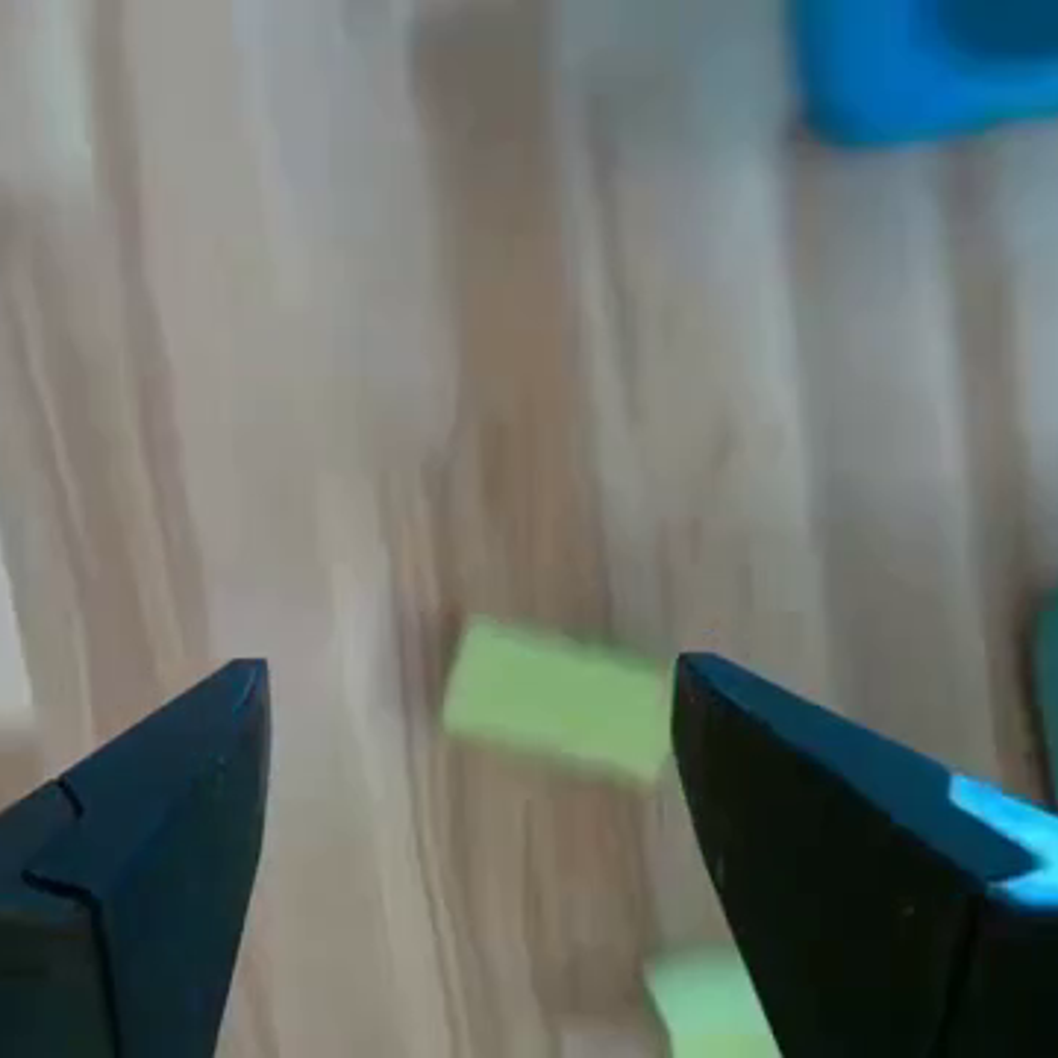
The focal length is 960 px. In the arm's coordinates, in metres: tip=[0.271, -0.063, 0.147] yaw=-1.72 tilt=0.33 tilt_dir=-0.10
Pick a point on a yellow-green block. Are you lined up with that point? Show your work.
Yellow-green block: pixel (556, 697)
Spot straight below the gripper: (440, 582)
Error right in the picture ≈ 0.030 m
Error up in the picture ≈ -0.029 m
Picture right, in the arm's axes = (cos(yaw), sin(yaw)) = (cos(-1.72), sin(-1.72)) = (-0.149, -0.989)
Picture up, in the arm's axes = (-sin(yaw), cos(yaw)) = (0.989, -0.149)
Move = error right · picture right + error up · picture up = 0.030 · (-0.149, -0.989) + (-0.029) · (0.989, -0.149) = (-0.033, -0.025) m
New position = tip + move = (0.271, -0.063) + (-0.033, -0.025) = (0.238, -0.088) m
Length of the move = √((-0.033)² + (-0.025)²) = 0.041 m
Lined up (within 0.02 m)? 0.041 ≥ 0.02, so no
